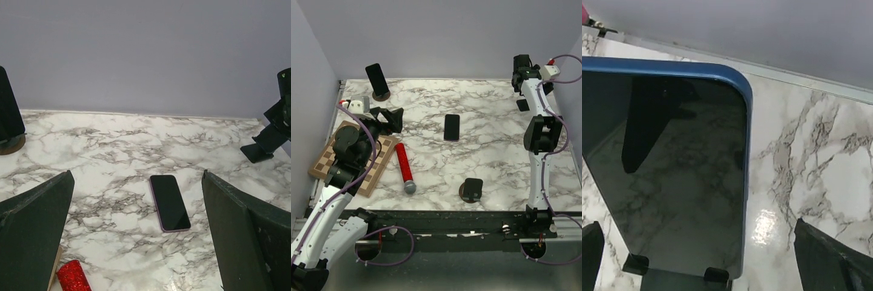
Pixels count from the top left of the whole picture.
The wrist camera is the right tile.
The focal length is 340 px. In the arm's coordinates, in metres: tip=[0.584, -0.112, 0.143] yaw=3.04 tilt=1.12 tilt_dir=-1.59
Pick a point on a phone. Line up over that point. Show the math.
Phone: pixel (662, 161)
Going straight down, the gripper lands at: (707, 238)
Gap right in the picture: about -0.010 m
Gap up in the picture: about 0.026 m
Picture right, in the arm's axes = (cos(yaw), sin(yaw)) = (cos(3.04), sin(3.04)) = (-0.995, 0.101)
Picture up, in the arm's axes = (-sin(yaw), cos(yaw)) = (-0.101, -0.995)
Move = gap right * picture right + gap up * picture up = -0.010 * (-0.995, 0.101) + 0.026 * (-0.101, -0.995) = (0.007, -0.027) m
Target = tip + move = (0.584, -0.112) + (0.007, -0.027) = (0.591, -0.139) m
Length of the move = sqrt(0.007^2 + (-0.027)^2) = 0.028 m
Lined up before the move (within 0.02 m)? 0.028 >= 0.02, so no
